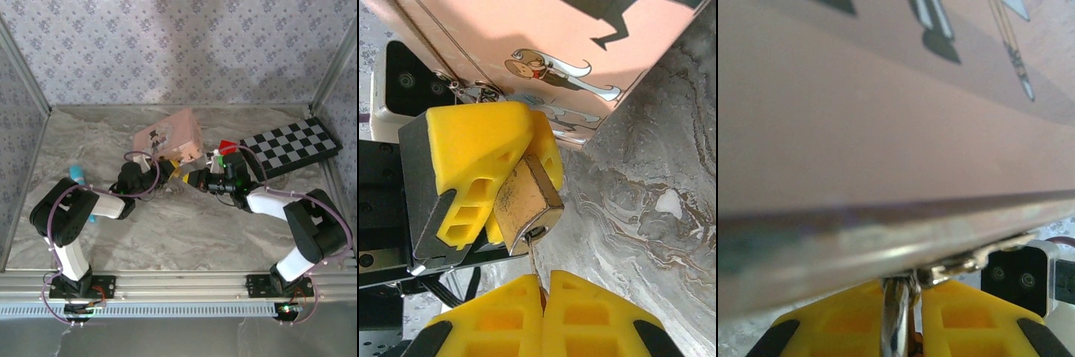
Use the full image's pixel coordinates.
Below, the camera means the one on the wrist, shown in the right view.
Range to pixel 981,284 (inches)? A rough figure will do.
About 7 in
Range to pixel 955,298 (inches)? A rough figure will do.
About 3 in
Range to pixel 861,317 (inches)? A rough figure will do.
About 3 in
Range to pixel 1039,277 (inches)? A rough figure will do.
About 7 in
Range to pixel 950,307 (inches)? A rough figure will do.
About 3 in
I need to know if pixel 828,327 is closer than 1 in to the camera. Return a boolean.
False
